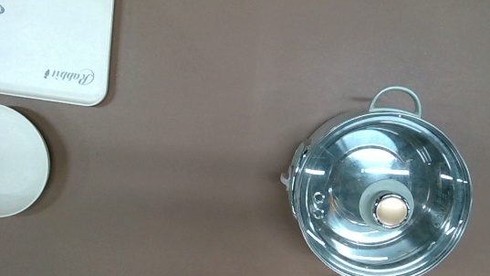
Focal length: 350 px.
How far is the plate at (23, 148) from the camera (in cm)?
61.3
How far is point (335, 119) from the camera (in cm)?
56.0
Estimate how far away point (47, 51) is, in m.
0.598
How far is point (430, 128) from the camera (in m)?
0.482
